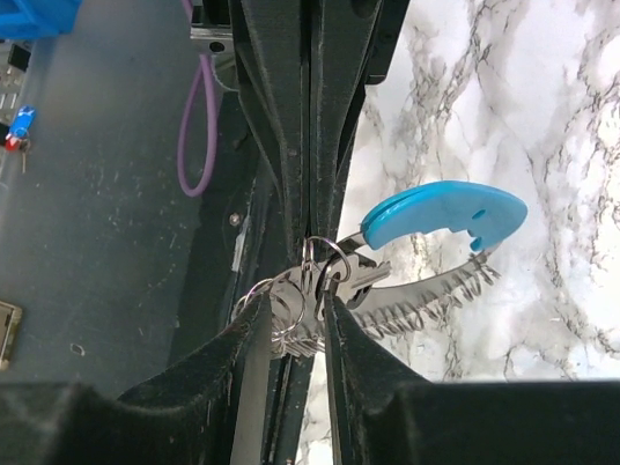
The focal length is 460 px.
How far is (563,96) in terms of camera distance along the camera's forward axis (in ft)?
1.084

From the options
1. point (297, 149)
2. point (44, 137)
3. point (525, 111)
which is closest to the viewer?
point (297, 149)

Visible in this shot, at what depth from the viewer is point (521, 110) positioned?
34.2cm

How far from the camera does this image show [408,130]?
0.381 m

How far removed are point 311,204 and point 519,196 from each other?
242 mm

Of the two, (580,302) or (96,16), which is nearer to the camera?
(580,302)

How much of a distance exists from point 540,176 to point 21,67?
708mm

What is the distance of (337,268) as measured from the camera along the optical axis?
15.6 centimetres

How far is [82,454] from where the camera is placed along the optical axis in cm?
3.8

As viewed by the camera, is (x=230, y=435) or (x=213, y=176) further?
(x=213, y=176)

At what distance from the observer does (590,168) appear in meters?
0.312

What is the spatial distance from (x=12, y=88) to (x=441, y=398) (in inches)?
32.21

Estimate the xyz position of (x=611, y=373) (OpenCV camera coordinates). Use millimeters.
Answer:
(192, 90, 282)

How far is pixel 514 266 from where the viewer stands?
0.321 m

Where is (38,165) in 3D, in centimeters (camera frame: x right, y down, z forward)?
(-36.2, -8.9, 60.8)

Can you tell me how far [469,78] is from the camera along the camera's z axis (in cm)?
36.6

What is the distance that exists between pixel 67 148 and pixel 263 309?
1.838ft

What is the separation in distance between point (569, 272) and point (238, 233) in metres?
0.278

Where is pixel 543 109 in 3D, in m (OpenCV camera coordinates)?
(0.173, -0.091, 0.335)

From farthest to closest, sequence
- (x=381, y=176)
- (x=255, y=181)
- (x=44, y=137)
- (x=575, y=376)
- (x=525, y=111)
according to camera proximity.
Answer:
1. (x=44, y=137)
2. (x=255, y=181)
3. (x=381, y=176)
4. (x=525, y=111)
5. (x=575, y=376)

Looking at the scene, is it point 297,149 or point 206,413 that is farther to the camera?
point 297,149

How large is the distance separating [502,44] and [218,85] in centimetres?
28.3

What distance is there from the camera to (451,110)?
36.7cm
